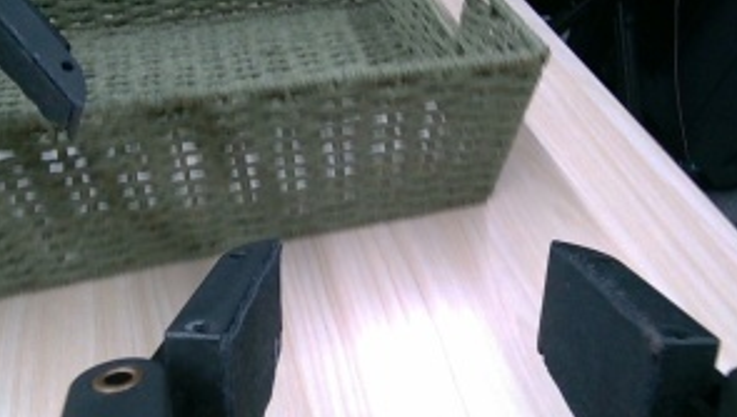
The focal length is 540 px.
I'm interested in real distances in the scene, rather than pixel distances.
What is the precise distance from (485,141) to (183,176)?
6.70 inches

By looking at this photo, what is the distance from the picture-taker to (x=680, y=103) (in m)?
1.261

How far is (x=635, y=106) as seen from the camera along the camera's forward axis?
1.322m

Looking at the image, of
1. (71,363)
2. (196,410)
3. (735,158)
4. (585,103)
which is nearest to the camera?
(196,410)

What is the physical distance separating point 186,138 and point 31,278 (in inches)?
5.08

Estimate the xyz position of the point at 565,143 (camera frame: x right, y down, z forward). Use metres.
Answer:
(0.149, -0.048, 0.414)

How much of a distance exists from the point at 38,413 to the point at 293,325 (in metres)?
0.133

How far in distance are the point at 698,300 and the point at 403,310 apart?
7.12 inches

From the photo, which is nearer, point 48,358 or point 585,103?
point 48,358

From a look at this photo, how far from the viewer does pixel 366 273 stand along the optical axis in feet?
1.069

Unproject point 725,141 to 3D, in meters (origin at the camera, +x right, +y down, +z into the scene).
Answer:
(0.777, -0.145, 1.197)

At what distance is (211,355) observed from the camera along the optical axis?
0.066 meters

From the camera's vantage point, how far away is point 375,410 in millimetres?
271

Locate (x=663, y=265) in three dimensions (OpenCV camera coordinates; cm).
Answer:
(18.7, 3.7, 34.4)

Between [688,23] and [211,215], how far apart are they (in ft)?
4.096

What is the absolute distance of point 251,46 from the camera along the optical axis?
464 millimetres

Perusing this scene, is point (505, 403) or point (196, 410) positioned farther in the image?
point (505, 403)

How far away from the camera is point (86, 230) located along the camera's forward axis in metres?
0.280

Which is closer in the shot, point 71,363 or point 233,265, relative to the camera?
point 233,265

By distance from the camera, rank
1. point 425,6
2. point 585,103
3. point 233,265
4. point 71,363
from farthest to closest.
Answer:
point 585,103 > point 425,6 > point 71,363 > point 233,265

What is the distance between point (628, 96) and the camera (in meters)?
1.316

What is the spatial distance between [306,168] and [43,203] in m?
0.129

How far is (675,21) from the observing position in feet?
3.945
